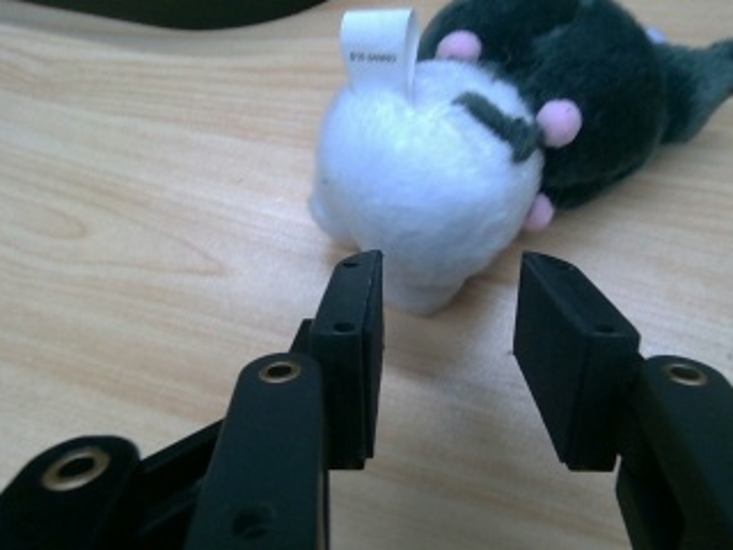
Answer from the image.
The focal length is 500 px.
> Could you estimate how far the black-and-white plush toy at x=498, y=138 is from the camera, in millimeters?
103 mm
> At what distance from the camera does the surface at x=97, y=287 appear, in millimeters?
153 mm
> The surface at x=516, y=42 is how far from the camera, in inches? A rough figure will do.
5 in
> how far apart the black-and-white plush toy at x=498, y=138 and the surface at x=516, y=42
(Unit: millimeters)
32 mm
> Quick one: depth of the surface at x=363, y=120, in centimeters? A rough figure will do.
10 cm
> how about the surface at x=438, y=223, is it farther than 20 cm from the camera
no
